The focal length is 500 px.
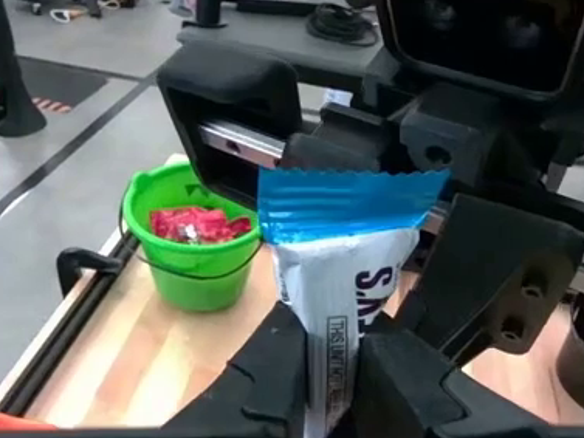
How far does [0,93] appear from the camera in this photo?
7.819 feet

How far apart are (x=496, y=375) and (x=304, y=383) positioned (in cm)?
57.7

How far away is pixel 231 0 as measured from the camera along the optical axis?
3.773 feet

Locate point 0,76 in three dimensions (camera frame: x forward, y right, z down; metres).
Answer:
(2.351, -1.379, -0.674)

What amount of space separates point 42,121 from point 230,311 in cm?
239.0

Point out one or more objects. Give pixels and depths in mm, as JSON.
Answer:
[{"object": "green bucket", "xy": [189, 248], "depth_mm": 507}, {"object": "blue-and-white candy bar", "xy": [347, 271], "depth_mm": 87}]

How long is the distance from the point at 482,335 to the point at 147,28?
4.22 metres

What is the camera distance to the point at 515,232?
0.373ft

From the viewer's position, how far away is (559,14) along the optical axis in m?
0.11

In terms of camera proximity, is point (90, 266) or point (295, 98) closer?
point (295, 98)

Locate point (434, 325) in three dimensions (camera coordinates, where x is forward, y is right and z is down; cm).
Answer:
(11.9, 3.4, 2.5)

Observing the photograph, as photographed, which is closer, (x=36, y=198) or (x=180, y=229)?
(x=180, y=229)

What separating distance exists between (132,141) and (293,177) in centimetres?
264.2

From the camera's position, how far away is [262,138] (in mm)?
166

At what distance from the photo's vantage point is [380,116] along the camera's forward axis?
14.3 cm

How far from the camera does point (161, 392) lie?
521mm

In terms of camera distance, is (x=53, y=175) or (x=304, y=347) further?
(x=53, y=175)

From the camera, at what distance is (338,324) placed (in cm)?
9.0
